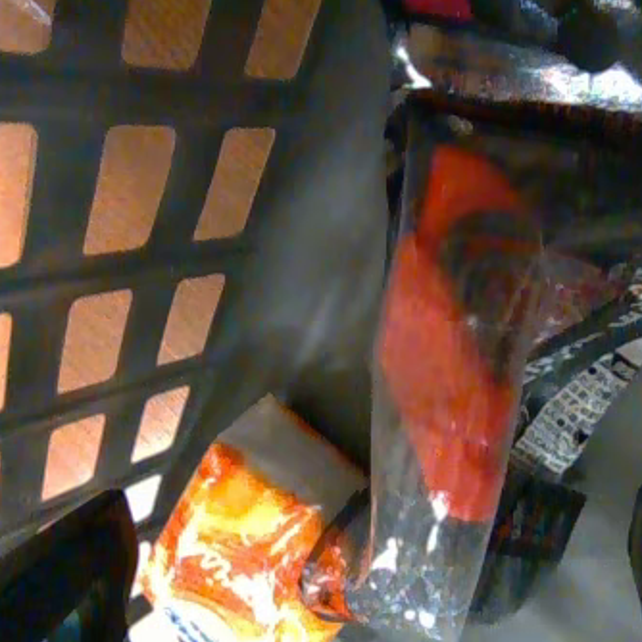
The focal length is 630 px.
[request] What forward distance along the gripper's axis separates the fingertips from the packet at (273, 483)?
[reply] Something like 0.039 m.
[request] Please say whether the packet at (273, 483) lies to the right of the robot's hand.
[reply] no
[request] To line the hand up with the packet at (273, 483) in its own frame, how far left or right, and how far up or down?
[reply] Shift 0.025 m left and 0.029 m down.
